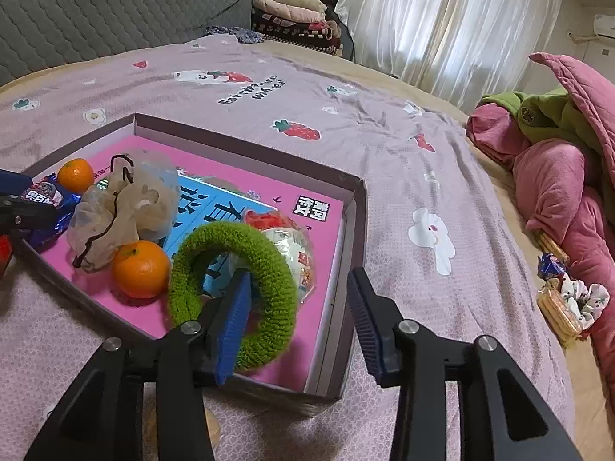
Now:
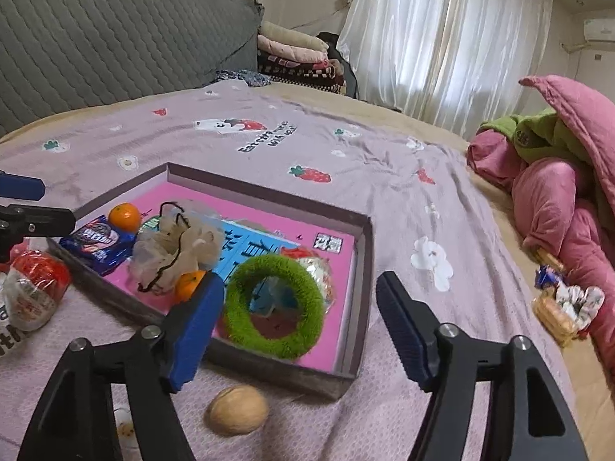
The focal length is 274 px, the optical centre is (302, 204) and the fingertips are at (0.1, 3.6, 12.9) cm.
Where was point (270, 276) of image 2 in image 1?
[226, 252]
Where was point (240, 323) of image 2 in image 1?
[188, 312]
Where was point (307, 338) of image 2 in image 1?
[272, 344]
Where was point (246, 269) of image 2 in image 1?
[194, 241]
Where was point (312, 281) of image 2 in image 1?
[282, 261]
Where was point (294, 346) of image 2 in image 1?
[253, 353]
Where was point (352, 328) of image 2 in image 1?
[336, 324]
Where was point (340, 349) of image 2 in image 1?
[318, 352]
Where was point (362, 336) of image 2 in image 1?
[348, 335]
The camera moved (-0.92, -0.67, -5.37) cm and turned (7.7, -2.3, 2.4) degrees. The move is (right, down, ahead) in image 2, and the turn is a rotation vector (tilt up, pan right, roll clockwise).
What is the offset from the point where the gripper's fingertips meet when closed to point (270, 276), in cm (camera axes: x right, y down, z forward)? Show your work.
In image 1: (226, 252)
Lens distortion: small
Without the rotation = (226, 252) rotated by (-7.7, 2.3, -2.4) degrees = (238, 293)
Shift in x = 238 - 270 = -32 px
Pixels from centre = 238 - 302 = -64 px
Depth = (focal length * move right - pixels from centre * move ahead) / shift = (274 * (-0.92) - (-64) * (-5.37)) / (-32) = (-252.08 - 343.68) / (-32) = -595.76 / (-32) = 18.6 cm
Right of the camera = (x - centre x) * depth / focal length = (270 - 302) * 18.6 / 274 = -2.2 cm
Down from the camera = (y - centre y) * depth / focal length = (276 - 204) * 18.6 / 274 = 4.9 cm
From the fingertips = (right, down, depth) - fingertips = (-2.2, 4.9, 18.6) - (0.1, 3.6, 12.9) = (-2.3, 1.3, 5.7) cm
If I closed now, would that point be between the fingertips? no
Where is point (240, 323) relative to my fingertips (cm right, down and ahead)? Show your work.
In image 1: (188, 312)
Lens distortion: too large to triangulate
Estimated depth ≈ 17.3 cm
Right of the camera ≈ -4.2 cm
Down from the camera ≈ 8.2 cm
From the fingertips = (right, down, depth) - fingertips = (-4.2, 8.2, 17.3) - (0.1, 3.6, 12.9) = (-4.3, 4.6, 4.4) cm
If I closed now, would that point be between the fingertips? no
